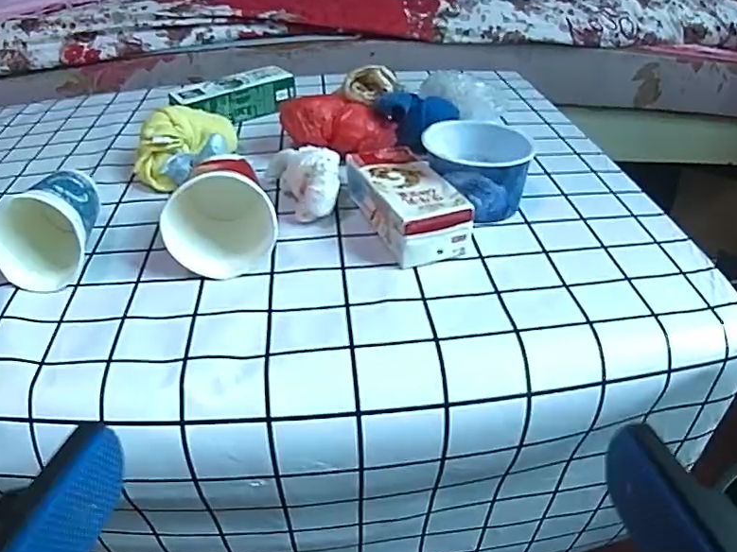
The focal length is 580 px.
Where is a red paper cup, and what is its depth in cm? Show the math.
Pixel: (219, 216)
Edge pixels: (168, 253), (266, 193)
Span in pixels = √((266 − 168)² + (253 − 193)²) = 115 px
Actual span ≈ 7.3 cm
Depth = focal length × actual span / span in pixels = 580 × 7.3 / 115 = 36.8 cm
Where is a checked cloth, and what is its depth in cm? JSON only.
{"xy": [282, 366], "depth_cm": 30.1}
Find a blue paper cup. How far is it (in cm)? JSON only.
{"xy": [42, 229], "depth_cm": 34.8}
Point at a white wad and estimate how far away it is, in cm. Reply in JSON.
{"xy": [309, 179], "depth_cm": 40.7}
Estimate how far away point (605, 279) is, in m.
0.35
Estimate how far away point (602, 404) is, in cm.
30.3
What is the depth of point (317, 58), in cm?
76.6
